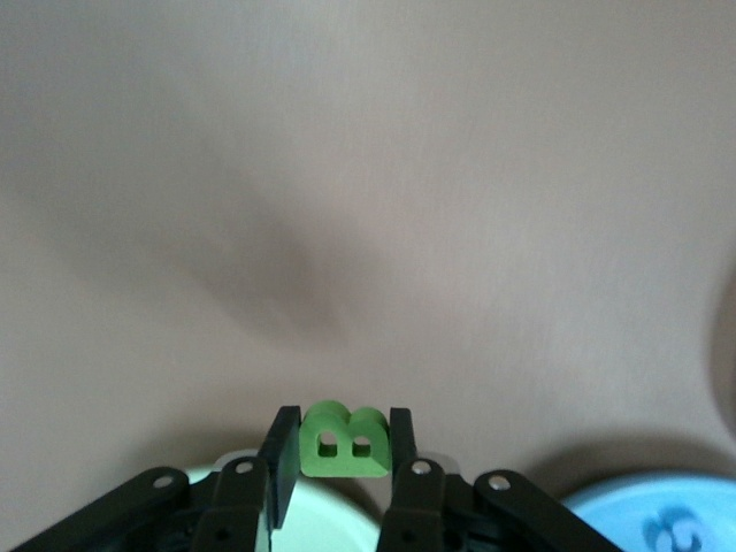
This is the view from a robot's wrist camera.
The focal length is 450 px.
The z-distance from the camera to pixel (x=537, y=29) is 0.195 metres.
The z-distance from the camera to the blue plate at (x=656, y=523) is 0.238 metres.
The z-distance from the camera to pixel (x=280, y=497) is 0.126 metres.
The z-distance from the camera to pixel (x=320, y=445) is 0.157 metres.
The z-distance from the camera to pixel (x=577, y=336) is 0.226 metres.
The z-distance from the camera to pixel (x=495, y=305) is 0.223 metres.
